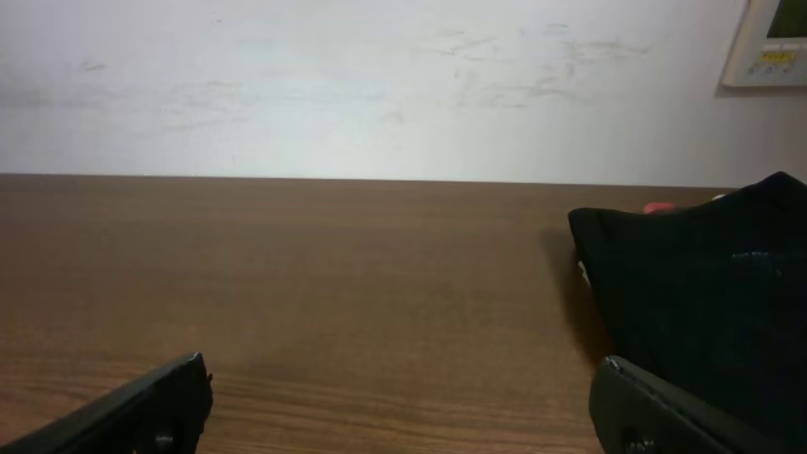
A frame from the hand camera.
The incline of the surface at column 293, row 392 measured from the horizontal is 0 deg.
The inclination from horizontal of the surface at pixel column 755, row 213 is 15 deg.
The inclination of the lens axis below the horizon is 29 deg.
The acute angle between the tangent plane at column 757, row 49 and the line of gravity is 1 deg.
